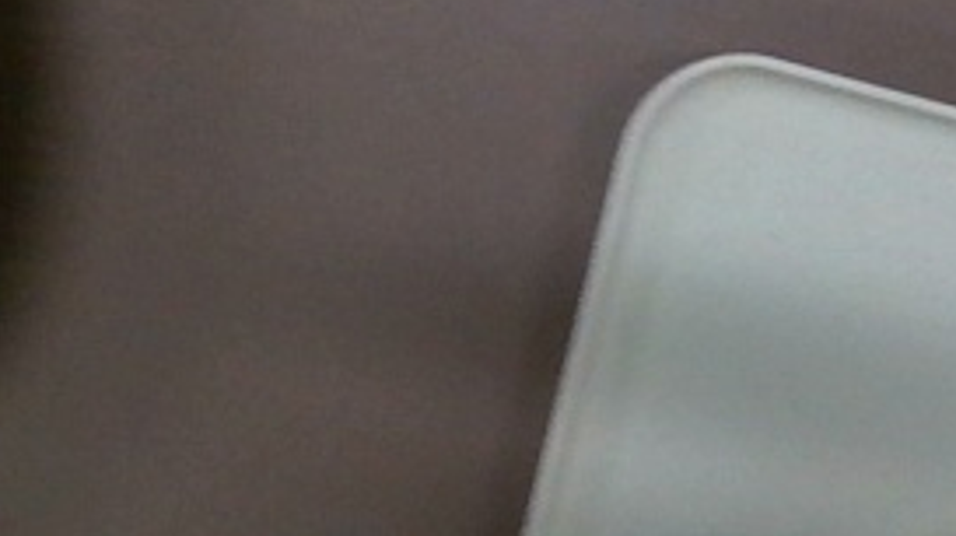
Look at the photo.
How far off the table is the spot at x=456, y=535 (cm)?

0.0 centimeters

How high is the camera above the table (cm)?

38.5 centimeters

